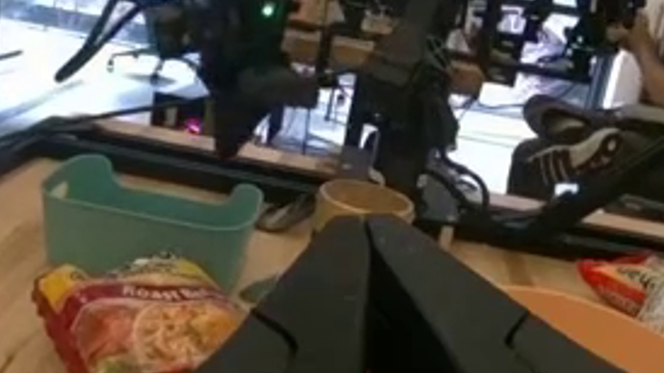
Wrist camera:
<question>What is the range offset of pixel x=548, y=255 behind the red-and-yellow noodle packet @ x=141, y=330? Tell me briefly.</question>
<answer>Roughly 35.1 cm farther from the camera.</answer>
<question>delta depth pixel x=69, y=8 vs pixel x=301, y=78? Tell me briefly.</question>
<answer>373.2 cm behind.</answer>
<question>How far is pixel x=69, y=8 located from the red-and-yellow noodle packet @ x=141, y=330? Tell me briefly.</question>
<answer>About 427.0 cm apart.</answer>
